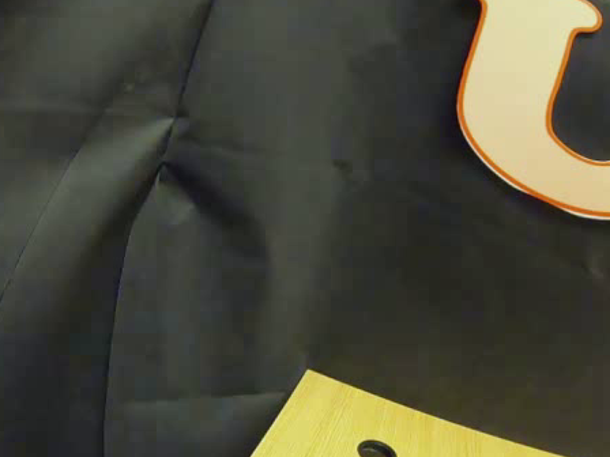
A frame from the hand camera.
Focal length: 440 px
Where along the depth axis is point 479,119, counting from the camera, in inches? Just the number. 18.6
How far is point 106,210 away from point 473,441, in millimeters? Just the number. 646
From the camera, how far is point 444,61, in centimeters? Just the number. 47.2
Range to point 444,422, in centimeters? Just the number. 60.6
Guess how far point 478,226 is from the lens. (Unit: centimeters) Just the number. 50.5
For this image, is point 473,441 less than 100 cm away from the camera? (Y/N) Y
